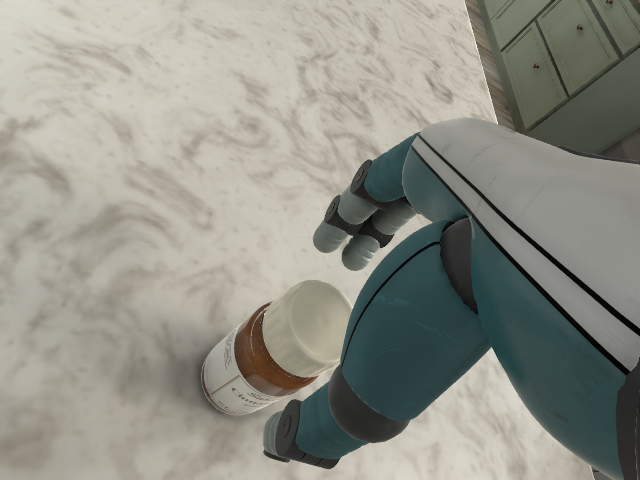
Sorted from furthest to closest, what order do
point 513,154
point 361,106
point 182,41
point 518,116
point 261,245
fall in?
point 518,116 → point 361,106 → point 182,41 → point 261,245 → point 513,154

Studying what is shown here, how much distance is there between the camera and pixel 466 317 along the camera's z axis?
8.6 cm

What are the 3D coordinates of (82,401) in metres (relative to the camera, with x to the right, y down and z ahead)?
(-0.117, 0.080, 0.216)

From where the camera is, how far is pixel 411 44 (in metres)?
0.60

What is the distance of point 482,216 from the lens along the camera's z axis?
0.268 ft

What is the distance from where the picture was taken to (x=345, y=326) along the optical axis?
0.19 meters

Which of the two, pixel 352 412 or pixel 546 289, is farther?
pixel 352 412

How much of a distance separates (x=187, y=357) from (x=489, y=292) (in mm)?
214

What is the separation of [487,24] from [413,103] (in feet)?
11.88

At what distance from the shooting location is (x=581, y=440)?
6.0cm

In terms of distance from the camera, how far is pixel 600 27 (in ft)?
7.93

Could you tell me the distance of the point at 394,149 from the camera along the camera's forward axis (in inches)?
6.17

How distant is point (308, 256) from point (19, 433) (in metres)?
0.20

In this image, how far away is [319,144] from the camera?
1.315 ft

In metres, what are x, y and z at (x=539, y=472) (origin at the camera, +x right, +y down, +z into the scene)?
(0.173, 0.183, 0.346)

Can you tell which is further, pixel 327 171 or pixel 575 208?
pixel 327 171

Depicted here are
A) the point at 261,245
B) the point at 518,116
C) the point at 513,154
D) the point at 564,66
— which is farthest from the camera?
the point at 518,116

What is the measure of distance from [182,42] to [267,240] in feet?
0.64

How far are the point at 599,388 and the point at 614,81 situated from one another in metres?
2.91

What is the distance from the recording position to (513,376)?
73 mm

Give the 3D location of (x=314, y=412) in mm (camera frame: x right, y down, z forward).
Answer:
(-2, 47, 121)

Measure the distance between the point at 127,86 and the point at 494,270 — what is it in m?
0.32

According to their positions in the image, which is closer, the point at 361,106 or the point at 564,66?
the point at 361,106
